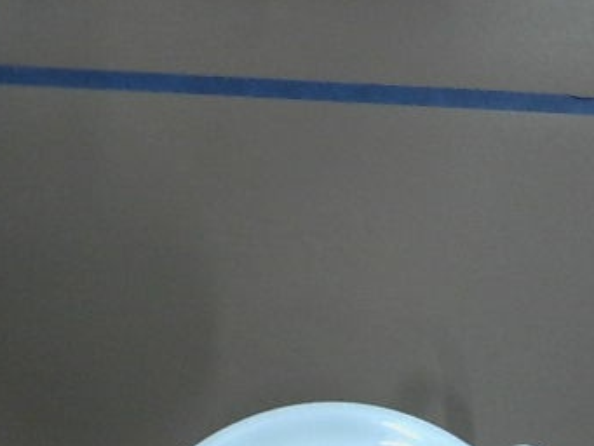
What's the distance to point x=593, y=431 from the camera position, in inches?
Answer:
14.0 in.
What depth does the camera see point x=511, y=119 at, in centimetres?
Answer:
38.6 cm.
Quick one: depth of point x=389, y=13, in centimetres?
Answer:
39.9 cm.
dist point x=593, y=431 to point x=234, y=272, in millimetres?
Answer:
176 mm.
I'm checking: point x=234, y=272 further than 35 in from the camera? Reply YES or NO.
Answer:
NO.
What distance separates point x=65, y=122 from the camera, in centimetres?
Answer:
39.1 cm.
